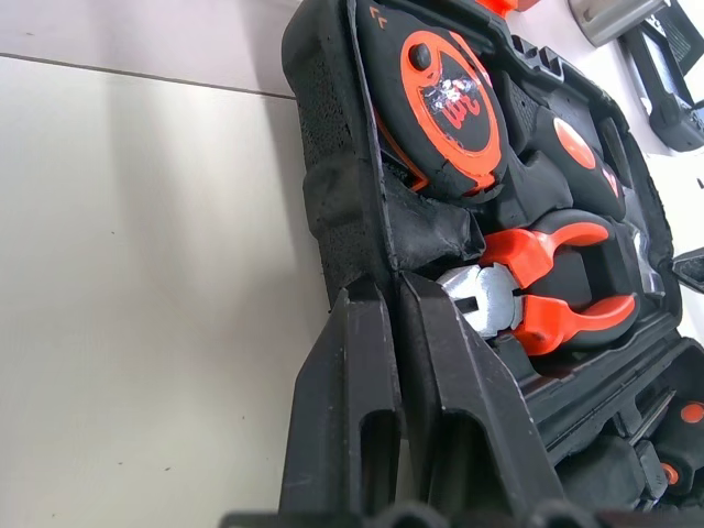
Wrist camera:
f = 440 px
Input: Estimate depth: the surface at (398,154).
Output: approx. 111 mm
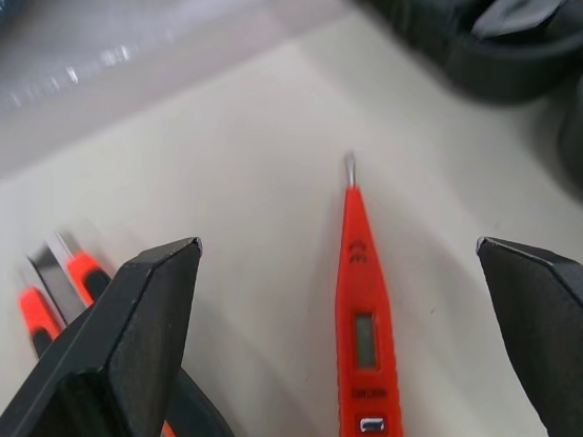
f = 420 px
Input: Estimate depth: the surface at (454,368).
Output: approx. 124 mm
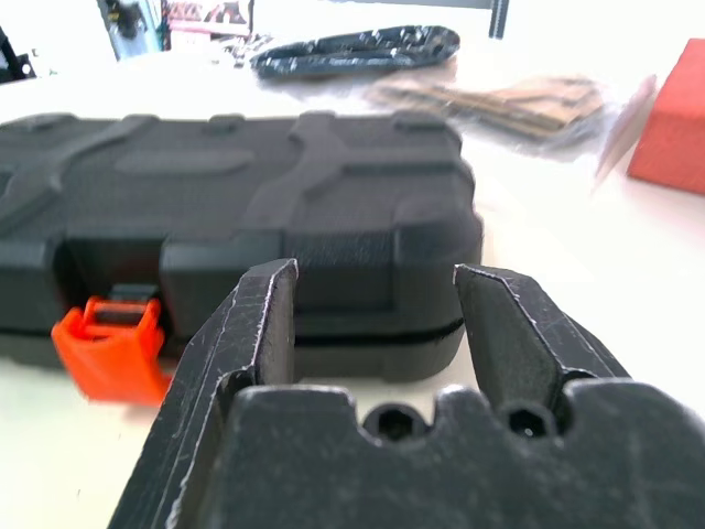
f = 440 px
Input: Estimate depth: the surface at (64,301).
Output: approx. 144 mm
